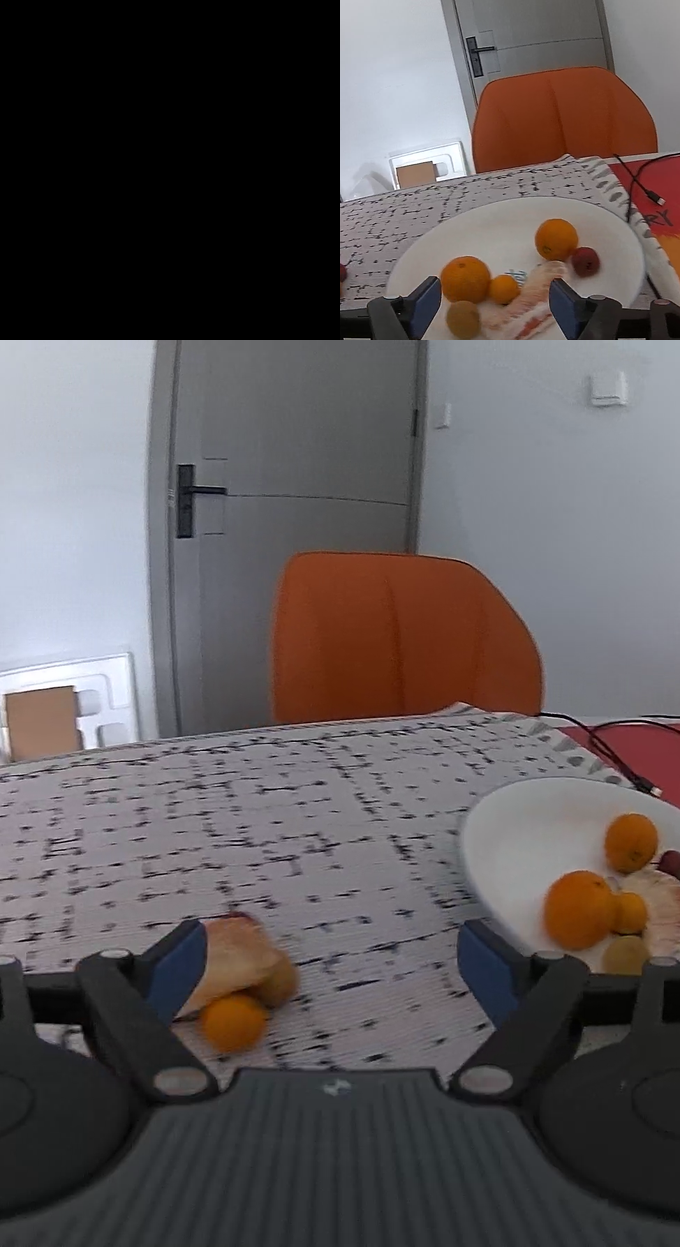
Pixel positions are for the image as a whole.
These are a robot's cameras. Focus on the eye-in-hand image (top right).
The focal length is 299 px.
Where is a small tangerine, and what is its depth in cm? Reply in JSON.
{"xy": [504, 289], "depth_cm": 22.1}
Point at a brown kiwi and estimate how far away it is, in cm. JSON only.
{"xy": [463, 320], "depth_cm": 19.7}
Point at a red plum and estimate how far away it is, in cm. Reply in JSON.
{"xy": [585, 261], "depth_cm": 22.7}
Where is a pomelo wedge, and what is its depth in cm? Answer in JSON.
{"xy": [525, 315], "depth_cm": 19.4}
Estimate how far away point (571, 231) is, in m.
0.244
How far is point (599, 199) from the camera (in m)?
0.354
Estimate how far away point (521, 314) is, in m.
0.195
